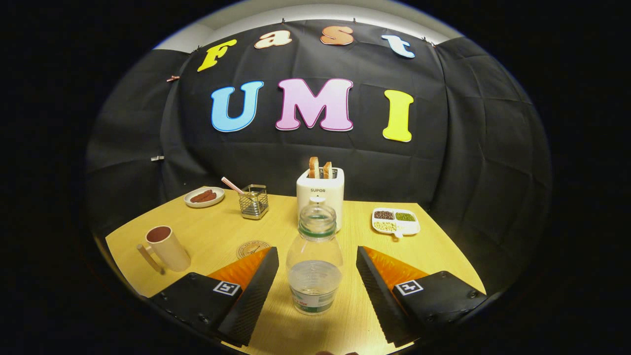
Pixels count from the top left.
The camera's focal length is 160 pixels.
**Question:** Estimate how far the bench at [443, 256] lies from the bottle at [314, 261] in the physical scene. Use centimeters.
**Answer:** 39.2 centimeters

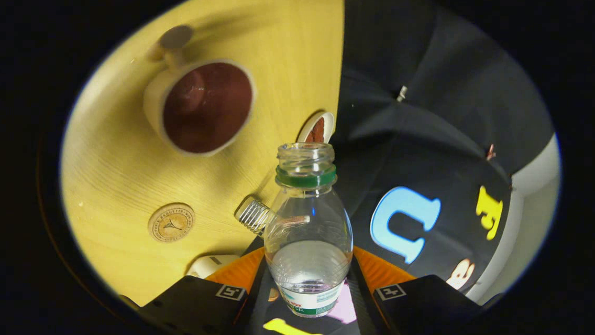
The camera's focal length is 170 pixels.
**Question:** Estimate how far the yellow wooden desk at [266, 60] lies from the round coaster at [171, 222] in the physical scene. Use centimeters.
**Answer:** 34.7 centimeters

